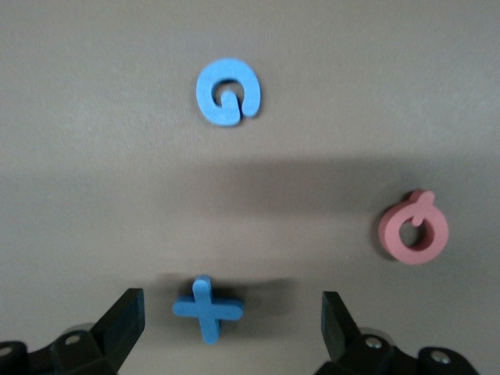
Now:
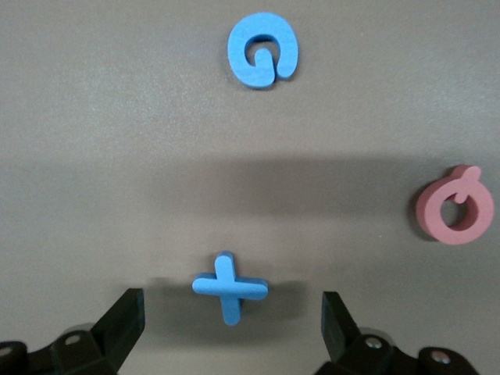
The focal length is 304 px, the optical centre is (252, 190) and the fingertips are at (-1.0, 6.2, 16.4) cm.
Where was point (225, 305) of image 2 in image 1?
[203, 326]
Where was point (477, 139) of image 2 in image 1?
[430, 166]
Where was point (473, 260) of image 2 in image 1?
[434, 277]
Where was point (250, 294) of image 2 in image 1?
[227, 314]
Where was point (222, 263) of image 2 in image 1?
[199, 287]
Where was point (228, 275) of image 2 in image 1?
[205, 298]
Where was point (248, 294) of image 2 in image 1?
[225, 314]
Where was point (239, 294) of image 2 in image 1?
[216, 314]
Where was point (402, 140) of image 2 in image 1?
[363, 168]
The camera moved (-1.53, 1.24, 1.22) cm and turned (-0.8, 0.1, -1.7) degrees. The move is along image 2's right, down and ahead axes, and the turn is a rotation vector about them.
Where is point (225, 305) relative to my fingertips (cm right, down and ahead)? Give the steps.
Match in image 1: (203, 326)
Lens distortion: small
Corrected for the turn = (203, 326) rotated by (0.8, -0.1, 1.7) degrees = (199, 319)
Parallax in x = 199 - 225 = -26 px
Pixels from centre = 199 - 252 = -53 px
Depth = (focal length * move right - pixels from centre * move ahead) / parallax = (304 * (-1.53) - (-53) * 1.22) / (-26) = (-465.12 - (-64.66)) / (-26) = -400.46 / (-26) = 15.4 cm
Right of the camera = (x - centre x) * depth / focal length = (225 - 252) * 15.4 / 304 = -1.4 cm
Down from the camera = (y - centre y) * depth / focal length = (305 - 190) * 15.4 / 304 = 5.8 cm
From the fingertips = (right, down, depth) - fingertips = (-1.4, 5.8, 15.4) - (-1.0, 6.2, 16.4) = (-0.4, -0.4, -1.0) cm
If I closed now, would that point be between the fingertips? yes
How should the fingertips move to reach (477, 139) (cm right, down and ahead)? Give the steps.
Match in image 1: (430, 166)
Lens distortion: small
Corrected for the turn = (430, 166) rotated by (0.8, -0.1, 1.7) degrees = (430, 167)
Parallax in x = 430 - 477 = -47 px
Pixels from centre = 430 - 252 = 178 px
Depth = (focal length * move right - pixels from centre * move ahead) / parallax = (304 * (-1.53) - 178 * 1.22) / (-47) = (-465.12 - 217.16) / (-47) = -682.28 / (-47) = 14.5 cm
Right of the camera ≈ 10.9 cm
Down from the camera ≈ -2.5 cm
From the fingertips = (right, down, depth) - fingertips = (10.9, -2.5, 14.5) - (-1.0, 6.2, 16.4) = (11.9, -8.7, -1.9) cm
If I closed now, would that point be between the fingertips? no
